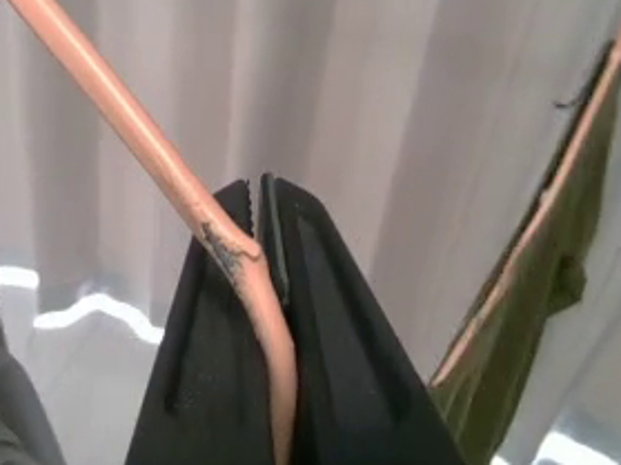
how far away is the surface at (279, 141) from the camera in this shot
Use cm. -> 119.1 cm.
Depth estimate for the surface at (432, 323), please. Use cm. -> 134.4 cm.
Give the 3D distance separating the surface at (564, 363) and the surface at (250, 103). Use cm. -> 68.8 cm.
